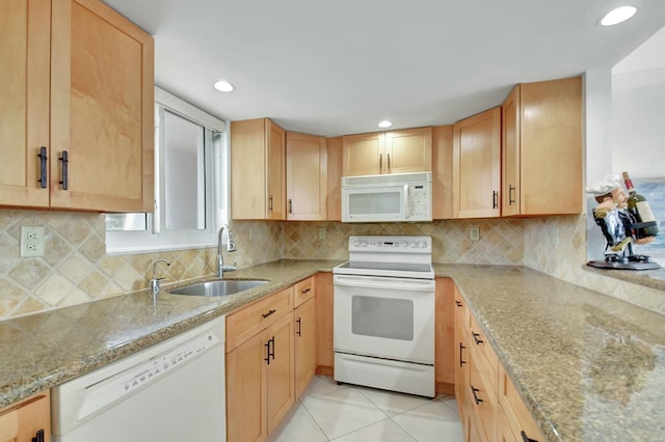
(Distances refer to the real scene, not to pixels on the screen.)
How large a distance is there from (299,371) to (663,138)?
2908 millimetres

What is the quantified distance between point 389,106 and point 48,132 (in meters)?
1.81

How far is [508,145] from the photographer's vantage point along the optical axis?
192 centimetres

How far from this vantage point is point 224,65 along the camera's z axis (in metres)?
1.52

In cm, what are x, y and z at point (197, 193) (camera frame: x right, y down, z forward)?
(-101, -21, 219)

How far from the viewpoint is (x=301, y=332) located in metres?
2.12

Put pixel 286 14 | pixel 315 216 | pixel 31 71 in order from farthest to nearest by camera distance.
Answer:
pixel 315 216 → pixel 286 14 → pixel 31 71

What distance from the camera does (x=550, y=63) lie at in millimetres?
1521

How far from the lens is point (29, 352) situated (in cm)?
80

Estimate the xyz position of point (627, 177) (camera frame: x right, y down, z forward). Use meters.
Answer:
(1.41, -0.21, 1.40)

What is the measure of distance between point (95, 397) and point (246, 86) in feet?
5.31

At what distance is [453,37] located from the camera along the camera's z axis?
4.30ft

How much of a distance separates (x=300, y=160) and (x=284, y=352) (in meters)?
1.61

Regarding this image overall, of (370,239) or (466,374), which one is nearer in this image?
(466,374)

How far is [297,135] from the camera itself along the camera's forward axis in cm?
266

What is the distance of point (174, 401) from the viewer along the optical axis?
1.02 meters

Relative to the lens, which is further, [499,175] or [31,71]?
[499,175]

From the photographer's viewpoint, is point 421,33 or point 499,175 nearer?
point 421,33

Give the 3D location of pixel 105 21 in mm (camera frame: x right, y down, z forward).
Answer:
(-875, -771, 1124)

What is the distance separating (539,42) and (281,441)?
249cm

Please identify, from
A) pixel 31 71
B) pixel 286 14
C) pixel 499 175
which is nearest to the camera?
pixel 31 71

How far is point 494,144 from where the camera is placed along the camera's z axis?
6.84 feet

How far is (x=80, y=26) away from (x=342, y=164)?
76.5 inches
